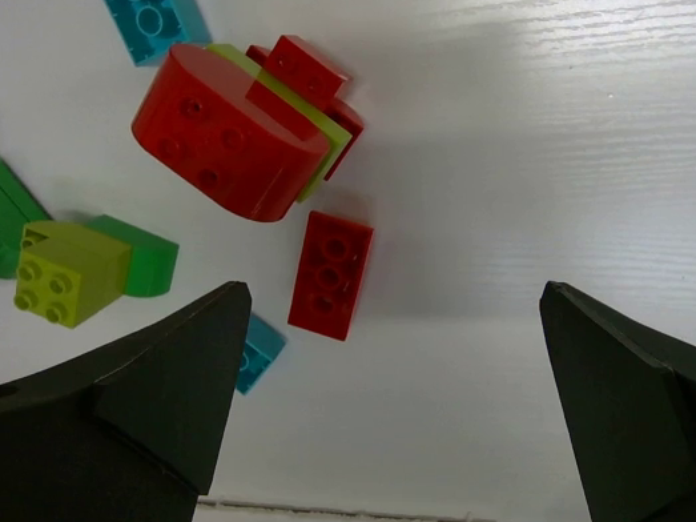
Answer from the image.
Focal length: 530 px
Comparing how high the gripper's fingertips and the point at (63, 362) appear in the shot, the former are higher.
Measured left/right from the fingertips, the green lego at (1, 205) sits 212 mm left.
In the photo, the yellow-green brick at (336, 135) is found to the left of the gripper.
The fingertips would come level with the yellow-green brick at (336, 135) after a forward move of 80 mm.
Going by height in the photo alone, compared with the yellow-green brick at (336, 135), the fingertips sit lower.
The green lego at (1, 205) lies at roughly 279 mm from the camera.
